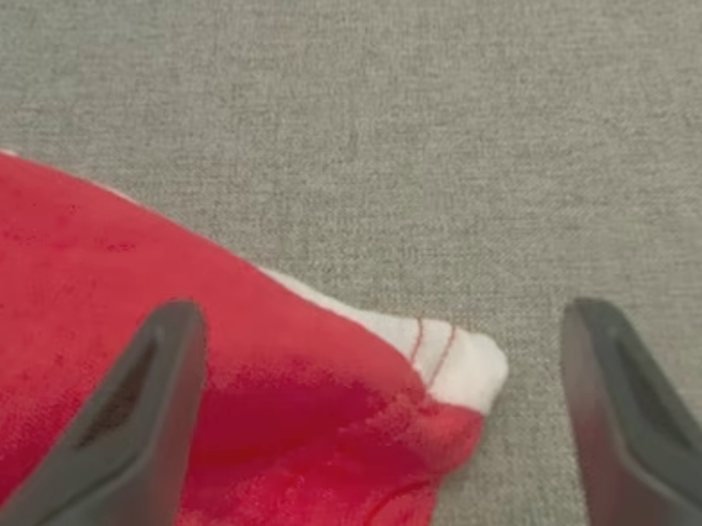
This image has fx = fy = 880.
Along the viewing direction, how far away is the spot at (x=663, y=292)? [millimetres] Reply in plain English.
The range from the camera to the spot at (x=663, y=292) is 162 mm.
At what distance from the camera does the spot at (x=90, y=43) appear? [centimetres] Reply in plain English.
The camera is separated from the spot at (x=90, y=43) by 21.6 cm.
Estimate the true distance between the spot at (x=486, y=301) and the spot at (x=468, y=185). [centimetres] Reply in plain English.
The distance of the spot at (x=486, y=301) from the spot at (x=468, y=185) is about 2.9 cm.
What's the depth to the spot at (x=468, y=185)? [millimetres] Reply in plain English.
Relative to the camera, the spot at (x=468, y=185) sits at a depth of 180 mm.
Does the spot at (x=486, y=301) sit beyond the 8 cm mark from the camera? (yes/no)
Yes
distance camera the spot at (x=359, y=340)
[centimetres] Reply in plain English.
Measured from the camera, the spot at (x=359, y=340) is 12.6 cm away.
